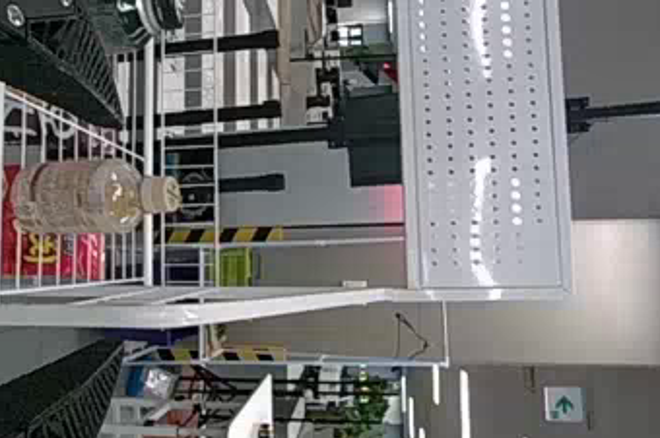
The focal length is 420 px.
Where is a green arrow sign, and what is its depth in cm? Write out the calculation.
Location: (565, 404)
Opposite edges: (564, 386), (564, 421)
Apparent size = 421 − 386 = 35 px
True size ≈ 21.6 cm
Distance = focal length × true size / apparent size = 420 × 21.6 / 35 = 259.2 cm
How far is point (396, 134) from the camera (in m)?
1.443
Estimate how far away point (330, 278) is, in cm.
217.5
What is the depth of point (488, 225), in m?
0.507
